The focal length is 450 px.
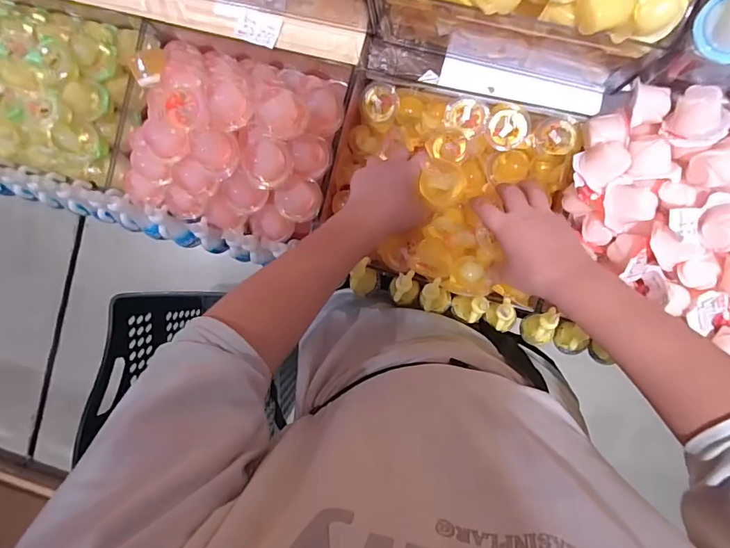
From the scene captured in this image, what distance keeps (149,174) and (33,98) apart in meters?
0.205

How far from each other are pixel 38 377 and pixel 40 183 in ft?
5.277

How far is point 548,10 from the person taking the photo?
1.455 feet

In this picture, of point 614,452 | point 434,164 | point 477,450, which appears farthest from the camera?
point 614,452

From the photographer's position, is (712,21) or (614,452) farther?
(614,452)

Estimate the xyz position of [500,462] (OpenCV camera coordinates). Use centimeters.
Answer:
(8.9, 12.4, 29.6)

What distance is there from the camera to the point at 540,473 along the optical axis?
0.950 ft

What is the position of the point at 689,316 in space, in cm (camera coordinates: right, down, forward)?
(35.6, 4.7, 49.4)

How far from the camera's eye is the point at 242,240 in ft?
1.874

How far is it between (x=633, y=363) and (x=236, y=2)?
631 millimetres

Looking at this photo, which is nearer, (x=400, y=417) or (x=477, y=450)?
(x=477, y=450)

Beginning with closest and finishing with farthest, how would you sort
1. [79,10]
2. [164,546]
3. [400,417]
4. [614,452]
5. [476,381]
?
[164,546] → [400,417] → [476,381] → [79,10] → [614,452]

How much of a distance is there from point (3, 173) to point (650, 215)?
80.2 centimetres

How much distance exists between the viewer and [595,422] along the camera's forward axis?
3.880 feet

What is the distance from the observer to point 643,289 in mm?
526

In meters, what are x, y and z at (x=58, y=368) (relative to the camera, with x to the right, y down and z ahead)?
(-1.156, 0.357, 1.695)

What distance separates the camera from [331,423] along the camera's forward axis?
36.1 centimetres

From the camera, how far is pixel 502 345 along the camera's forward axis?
549 mm

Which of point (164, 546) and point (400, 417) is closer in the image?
point (164, 546)

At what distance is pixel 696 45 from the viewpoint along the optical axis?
0.413 m

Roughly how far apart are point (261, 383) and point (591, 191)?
0.412m

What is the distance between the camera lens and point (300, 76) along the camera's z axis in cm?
61.4

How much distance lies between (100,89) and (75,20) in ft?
0.381
